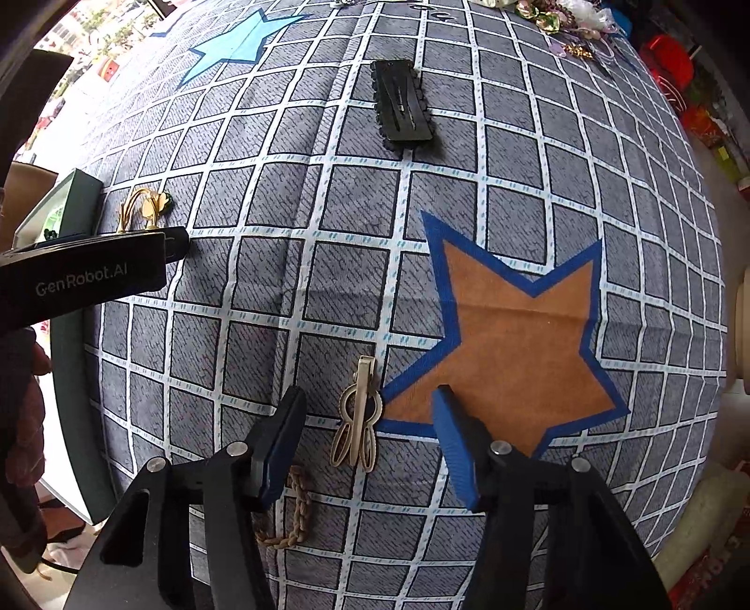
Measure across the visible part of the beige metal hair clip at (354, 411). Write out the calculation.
Actual size ≈ 1.9 cm
Edges: (339, 409), (380, 416)
Apparent size = √((380 - 339)² + (416 - 409)²) = 42 px
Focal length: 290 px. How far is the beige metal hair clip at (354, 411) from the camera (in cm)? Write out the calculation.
Distance = focal length × actual size / apparent size = 290 × 1.9 / 42 = 13.1 cm
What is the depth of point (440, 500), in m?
0.121
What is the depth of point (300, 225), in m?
0.131
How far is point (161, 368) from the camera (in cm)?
13.5
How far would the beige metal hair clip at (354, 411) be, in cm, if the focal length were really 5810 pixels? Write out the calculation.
Distance = focal length × actual size / apparent size = 5810 × 1.9 / 42 = 262.8 cm
